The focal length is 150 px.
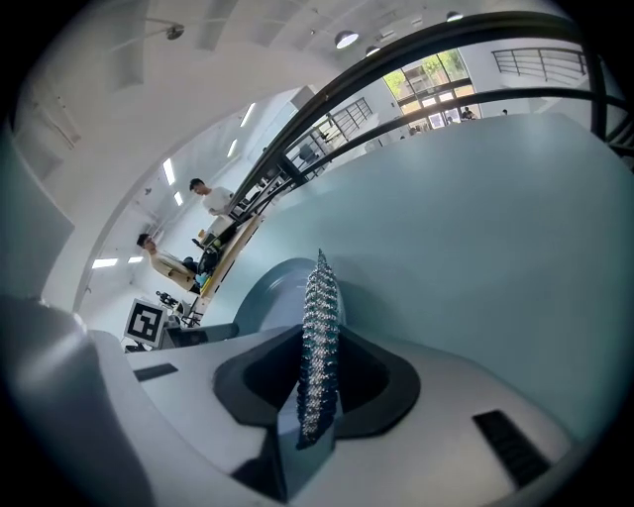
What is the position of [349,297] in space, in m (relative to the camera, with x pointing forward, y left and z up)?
(0.181, -0.039, -0.058)

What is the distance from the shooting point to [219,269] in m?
1.053

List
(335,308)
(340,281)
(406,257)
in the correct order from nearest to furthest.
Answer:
(335,308) < (406,257) < (340,281)

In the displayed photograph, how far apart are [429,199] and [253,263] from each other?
52.3 centimetres

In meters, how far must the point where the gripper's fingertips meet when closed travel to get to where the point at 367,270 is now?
0.111

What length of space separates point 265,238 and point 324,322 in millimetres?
542

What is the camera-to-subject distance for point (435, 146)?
24.8 cm

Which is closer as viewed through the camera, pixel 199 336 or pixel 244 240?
pixel 199 336

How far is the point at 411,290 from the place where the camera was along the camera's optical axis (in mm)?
136

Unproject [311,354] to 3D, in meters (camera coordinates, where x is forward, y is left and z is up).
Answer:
(0.079, 0.004, -0.062)

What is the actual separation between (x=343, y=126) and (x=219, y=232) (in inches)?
184.97

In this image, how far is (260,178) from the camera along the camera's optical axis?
1033 millimetres

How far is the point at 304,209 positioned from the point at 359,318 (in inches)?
16.14

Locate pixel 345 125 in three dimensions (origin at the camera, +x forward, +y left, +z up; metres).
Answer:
(3.863, -0.850, 4.012)

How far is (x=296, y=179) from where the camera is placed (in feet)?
2.721

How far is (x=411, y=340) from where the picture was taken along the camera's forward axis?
108mm

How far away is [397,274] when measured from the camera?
15.7 cm

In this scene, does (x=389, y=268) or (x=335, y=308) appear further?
(x=389, y=268)

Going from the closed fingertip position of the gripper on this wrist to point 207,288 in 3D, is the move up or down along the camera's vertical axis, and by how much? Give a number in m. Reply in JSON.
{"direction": "down", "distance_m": 0.233}

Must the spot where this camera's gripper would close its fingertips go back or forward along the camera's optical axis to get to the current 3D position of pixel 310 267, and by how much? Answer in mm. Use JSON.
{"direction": "forward", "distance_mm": 126}

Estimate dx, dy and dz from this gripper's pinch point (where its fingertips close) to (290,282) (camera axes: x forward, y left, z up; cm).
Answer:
(15.7, 4.3, -0.3)

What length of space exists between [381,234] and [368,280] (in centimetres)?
7.6

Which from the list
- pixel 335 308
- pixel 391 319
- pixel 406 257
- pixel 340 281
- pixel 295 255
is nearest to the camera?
pixel 335 308

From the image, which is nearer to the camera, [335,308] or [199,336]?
[335,308]

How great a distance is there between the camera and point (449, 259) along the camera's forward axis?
125 mm

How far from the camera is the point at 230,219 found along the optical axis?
1.897m

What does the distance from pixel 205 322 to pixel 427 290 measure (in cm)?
73.4
